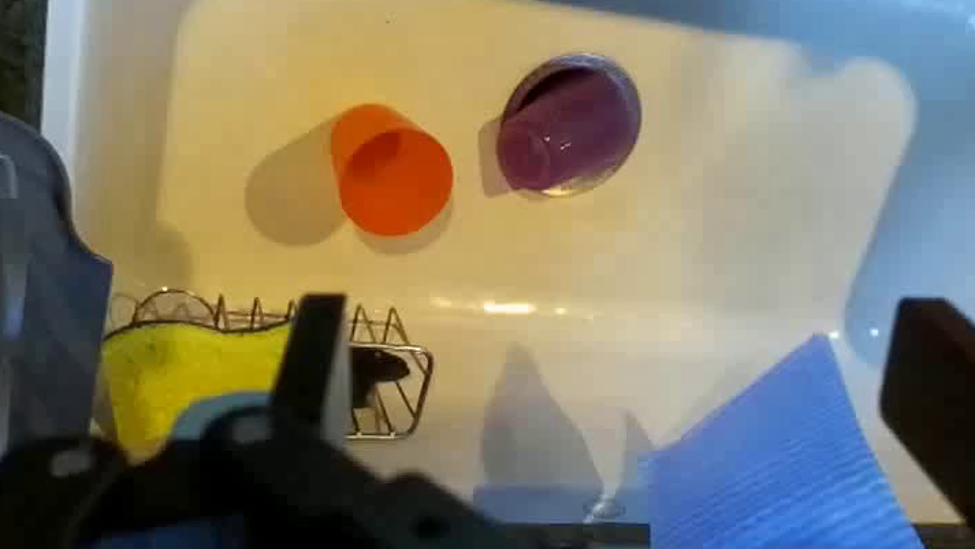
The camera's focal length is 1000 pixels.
I'm curious how wide the orange cup is. Measure in millimetres.
77 millimeters
